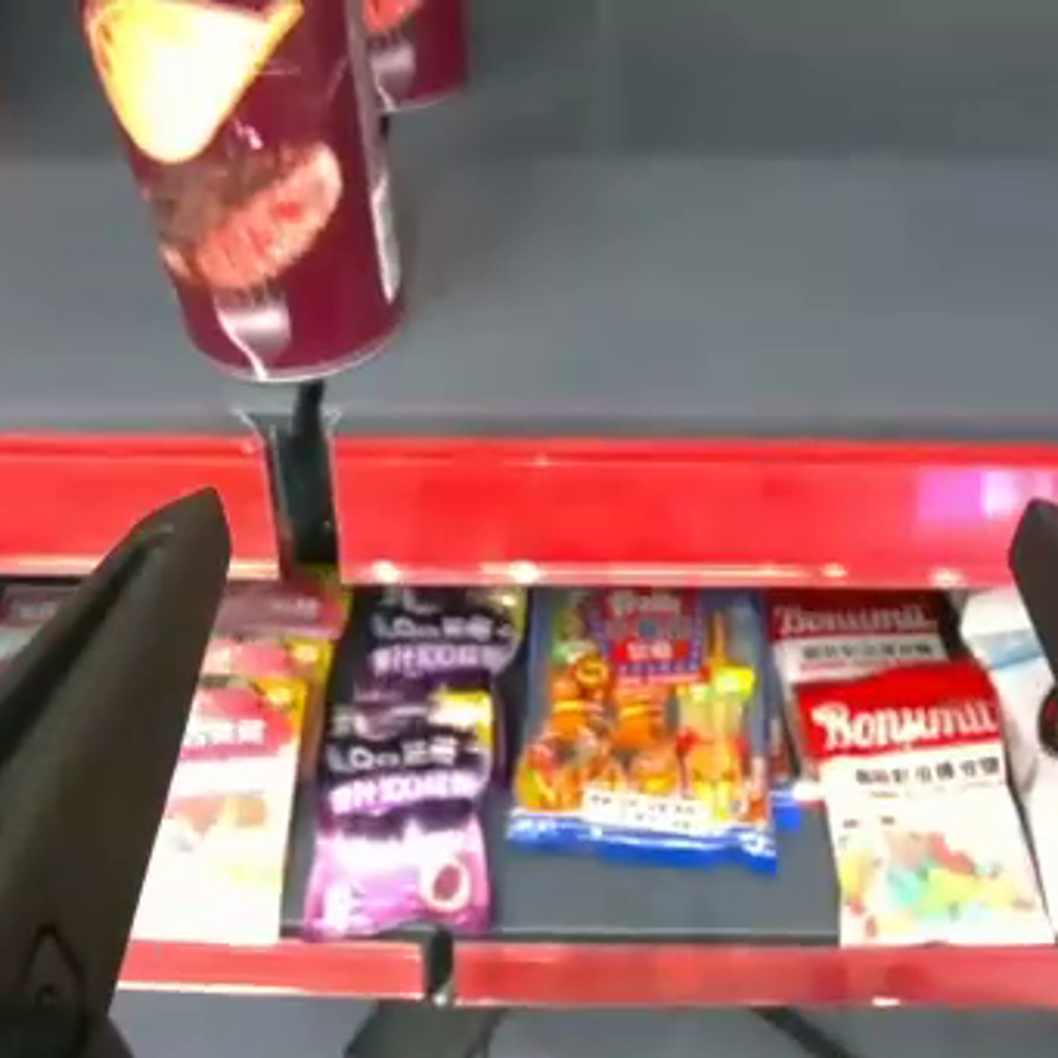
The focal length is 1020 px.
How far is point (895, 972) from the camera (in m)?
0.61
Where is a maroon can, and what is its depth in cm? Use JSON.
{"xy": [237, 88], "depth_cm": 23.1}
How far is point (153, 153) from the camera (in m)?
0.25
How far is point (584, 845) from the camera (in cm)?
61.6
